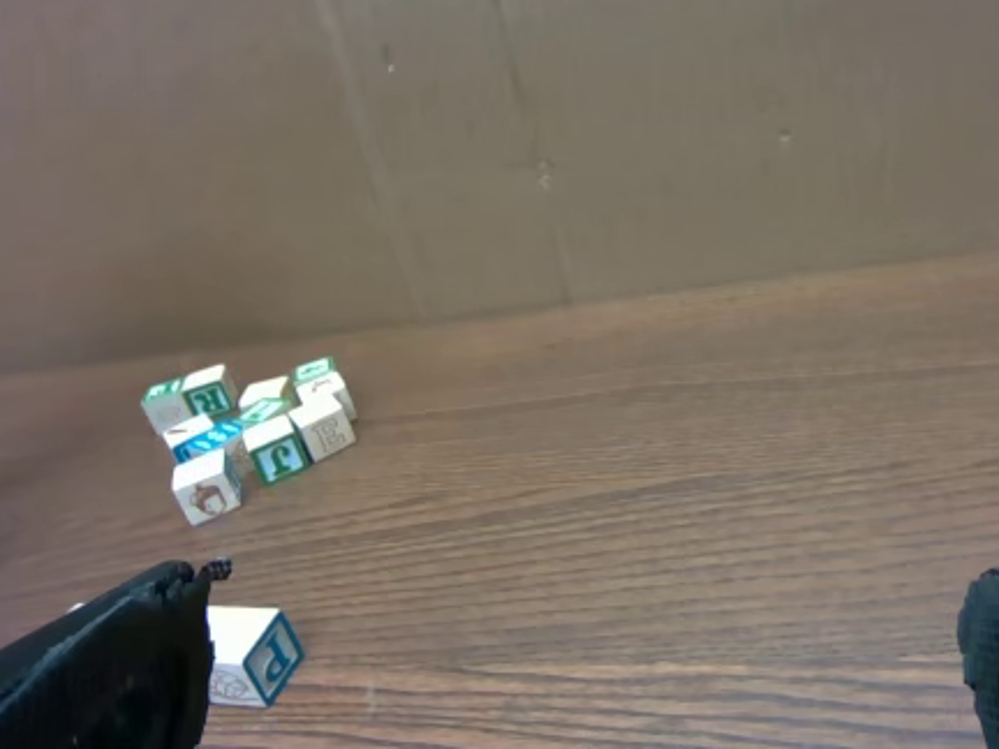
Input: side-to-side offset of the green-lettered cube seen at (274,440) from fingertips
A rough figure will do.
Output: 0.21 m to the left.
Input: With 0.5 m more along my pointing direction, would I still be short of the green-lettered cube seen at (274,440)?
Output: No.
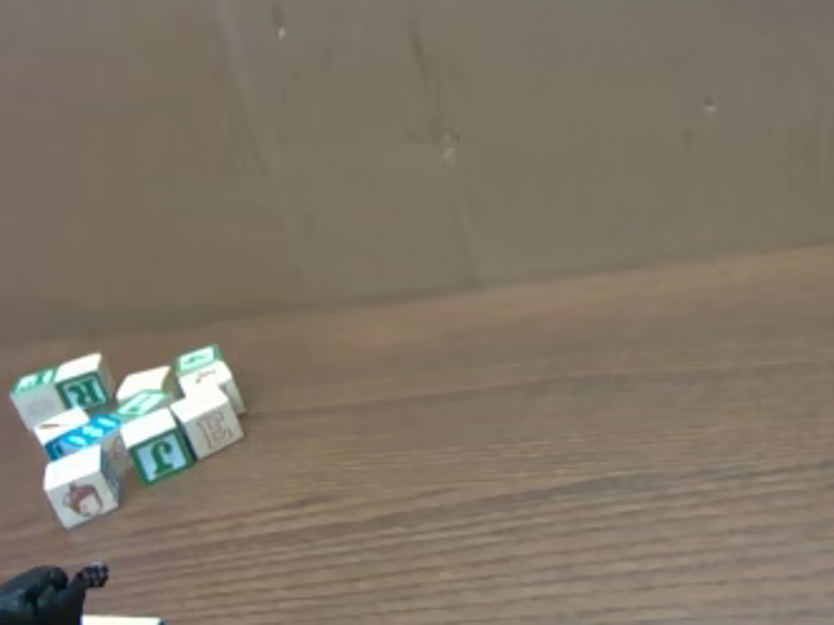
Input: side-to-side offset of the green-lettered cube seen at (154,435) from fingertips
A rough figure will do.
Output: 0.21 m to the left.
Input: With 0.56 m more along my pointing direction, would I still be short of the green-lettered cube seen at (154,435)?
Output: No.
